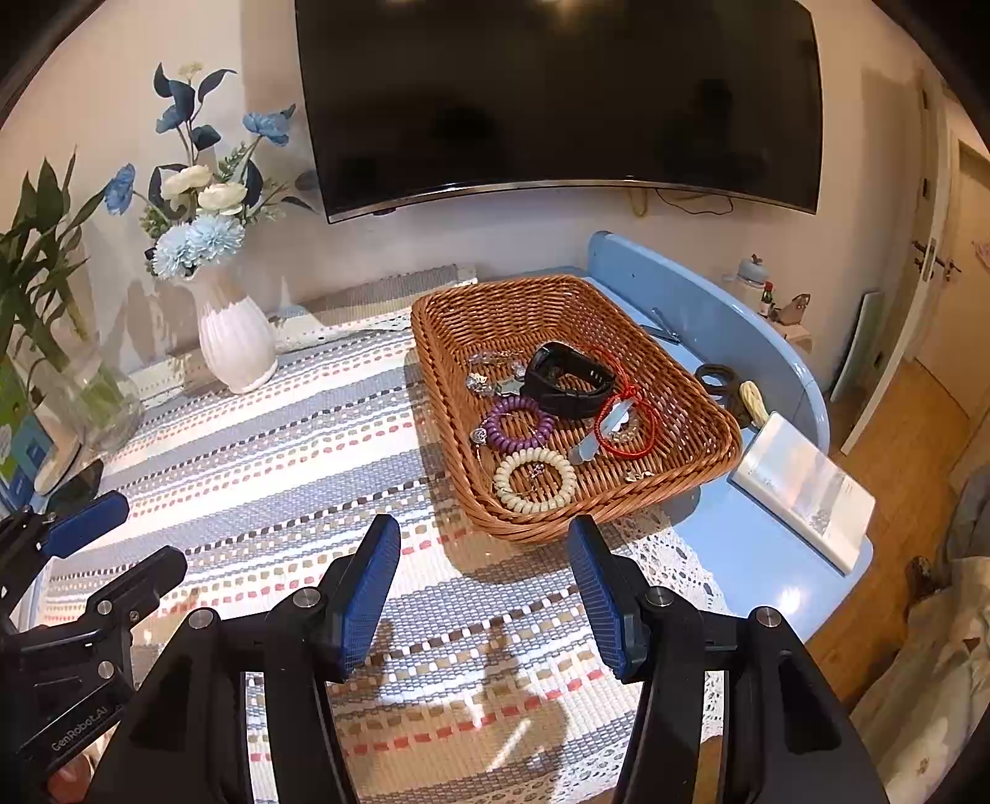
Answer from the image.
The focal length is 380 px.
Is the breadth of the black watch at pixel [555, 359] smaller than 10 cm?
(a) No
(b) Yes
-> b
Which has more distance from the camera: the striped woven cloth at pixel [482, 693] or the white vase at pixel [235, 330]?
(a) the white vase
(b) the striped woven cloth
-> a
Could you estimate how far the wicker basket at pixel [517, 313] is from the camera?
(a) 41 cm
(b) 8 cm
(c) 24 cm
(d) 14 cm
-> a
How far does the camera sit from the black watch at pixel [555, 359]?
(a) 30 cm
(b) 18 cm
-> a
